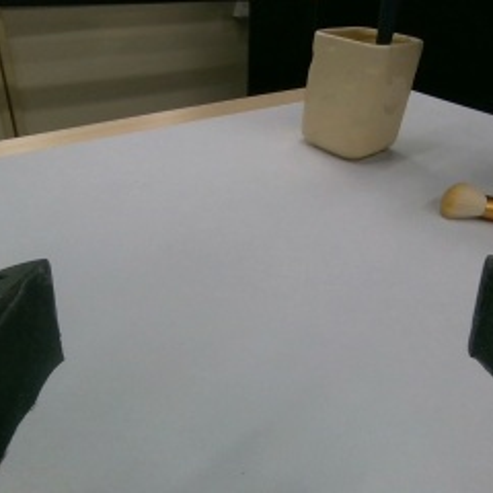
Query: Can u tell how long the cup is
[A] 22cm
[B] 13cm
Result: [B]
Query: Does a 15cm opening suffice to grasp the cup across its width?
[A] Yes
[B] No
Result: [A]
